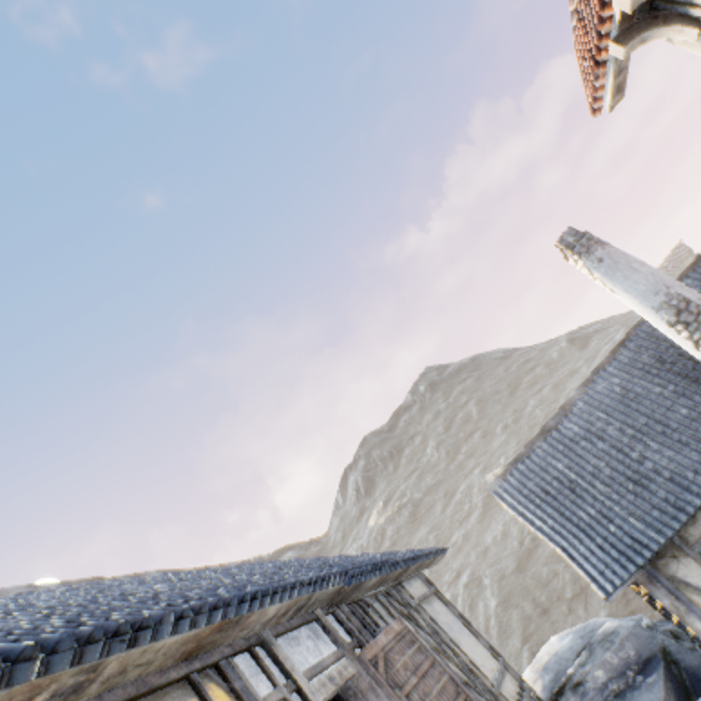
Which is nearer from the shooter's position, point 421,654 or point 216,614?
point 216,614

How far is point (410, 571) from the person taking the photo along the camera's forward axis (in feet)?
32.9

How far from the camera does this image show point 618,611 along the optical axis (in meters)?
35.8

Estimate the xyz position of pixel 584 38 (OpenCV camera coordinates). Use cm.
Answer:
(228, -303, 563)

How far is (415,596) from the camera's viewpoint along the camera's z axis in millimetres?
10311

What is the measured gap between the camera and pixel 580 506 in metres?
12.1

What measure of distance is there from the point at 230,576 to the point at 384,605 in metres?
2.74

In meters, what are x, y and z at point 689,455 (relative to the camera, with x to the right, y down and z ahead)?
(6.55, 2.04, 11.21)

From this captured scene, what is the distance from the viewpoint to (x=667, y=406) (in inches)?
480

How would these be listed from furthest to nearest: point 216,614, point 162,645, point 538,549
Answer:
point 538,549
point 216,614
point 162,645

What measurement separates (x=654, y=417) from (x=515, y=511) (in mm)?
3597

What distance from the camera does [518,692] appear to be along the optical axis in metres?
10.1

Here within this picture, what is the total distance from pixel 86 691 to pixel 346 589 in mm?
3796

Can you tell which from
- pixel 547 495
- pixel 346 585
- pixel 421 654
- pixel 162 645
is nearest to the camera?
pixel 162 645

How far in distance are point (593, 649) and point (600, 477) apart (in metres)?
3.76

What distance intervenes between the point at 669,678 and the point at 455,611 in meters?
4.42

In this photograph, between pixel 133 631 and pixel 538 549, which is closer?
pixel 133 631

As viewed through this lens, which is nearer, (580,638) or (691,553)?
(691,553)

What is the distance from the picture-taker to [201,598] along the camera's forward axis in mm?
3867

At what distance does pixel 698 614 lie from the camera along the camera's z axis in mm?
10385

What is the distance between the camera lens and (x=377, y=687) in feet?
19.4

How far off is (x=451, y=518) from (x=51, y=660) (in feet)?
248

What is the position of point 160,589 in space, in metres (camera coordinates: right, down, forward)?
(-1.69, 2.13, 5.18)
